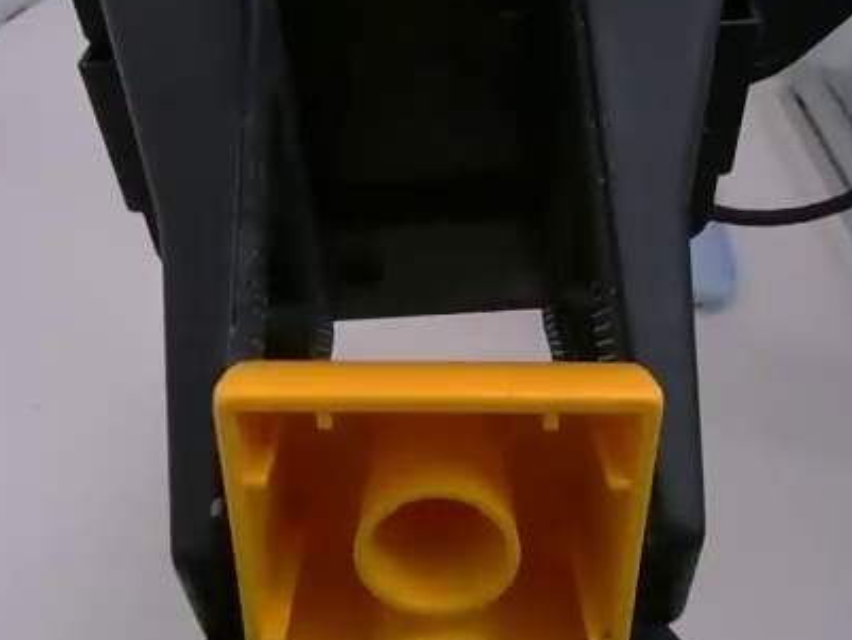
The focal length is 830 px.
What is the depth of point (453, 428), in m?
0.07
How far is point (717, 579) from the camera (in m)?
0.35
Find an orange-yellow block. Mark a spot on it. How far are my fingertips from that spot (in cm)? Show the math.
Where the fingertips would meet: at (436, 624), depth ≈ 9.5 cm
Orange-yellow block: at (440, 517), depth ≈ 7.5 cm
Forward = object depth − fingertip depth = 7.5 − 9.5 = -2.0 cm
Right of the fingertips ≈ 0.0 cm
Down from the fingertips ≈ -1.7 cm
Distance = √(forward² + right² + down²) = √((-2.0)² + 0.0² + (-1.7)²) = 2.6 cm
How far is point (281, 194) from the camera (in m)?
0.10
